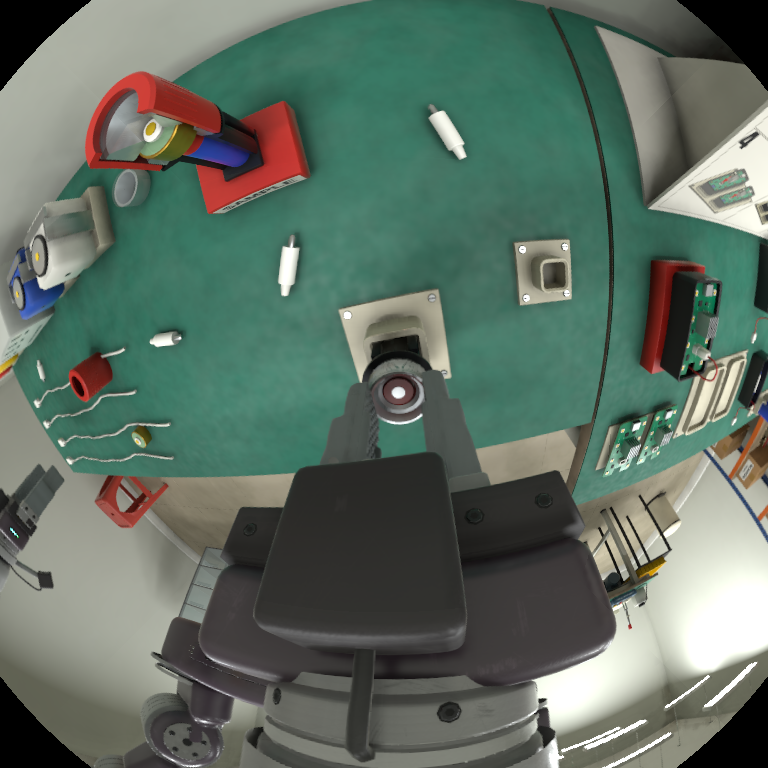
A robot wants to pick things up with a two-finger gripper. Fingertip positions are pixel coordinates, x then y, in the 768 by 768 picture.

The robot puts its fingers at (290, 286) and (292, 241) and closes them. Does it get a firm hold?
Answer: No

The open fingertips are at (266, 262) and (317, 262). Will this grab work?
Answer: Yes

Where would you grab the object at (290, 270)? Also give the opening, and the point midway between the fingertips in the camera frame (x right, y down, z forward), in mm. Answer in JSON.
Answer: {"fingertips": [[270, 262], [312, 267]], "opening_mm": 34, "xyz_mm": [-68, -88, 195]}

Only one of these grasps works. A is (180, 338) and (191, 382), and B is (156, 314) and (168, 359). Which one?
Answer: B

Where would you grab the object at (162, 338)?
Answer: [[164, 320], [172, 352]]

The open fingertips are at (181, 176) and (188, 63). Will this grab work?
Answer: Yes

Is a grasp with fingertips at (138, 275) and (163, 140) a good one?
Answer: No

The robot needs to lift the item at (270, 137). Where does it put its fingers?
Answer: [[110, 188], [241, 72]]

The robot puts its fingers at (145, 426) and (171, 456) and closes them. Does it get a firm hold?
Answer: No

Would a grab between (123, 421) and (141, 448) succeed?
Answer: No

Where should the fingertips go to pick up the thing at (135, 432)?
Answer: [[132, 418], [157, 448]]

